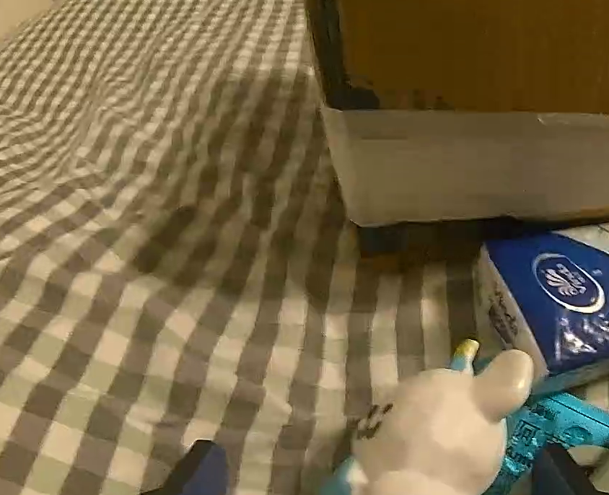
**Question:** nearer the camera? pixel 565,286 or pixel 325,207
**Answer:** Pixel 565,286 sits closer.

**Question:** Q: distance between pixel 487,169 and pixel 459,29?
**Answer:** My estimate is 4.7 centimetres.

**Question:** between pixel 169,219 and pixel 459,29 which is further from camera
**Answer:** Pixel 169,219 lies farther out.

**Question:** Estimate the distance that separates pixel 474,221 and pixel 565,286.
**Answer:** Best guess: 3.9 centimetres.

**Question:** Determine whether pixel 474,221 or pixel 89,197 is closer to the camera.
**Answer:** Pixel 474,221 is the nearer one.

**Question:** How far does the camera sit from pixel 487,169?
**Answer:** Depth: 12.9 centimetres.

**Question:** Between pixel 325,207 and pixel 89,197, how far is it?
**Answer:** About 12.3 centimetres apart.

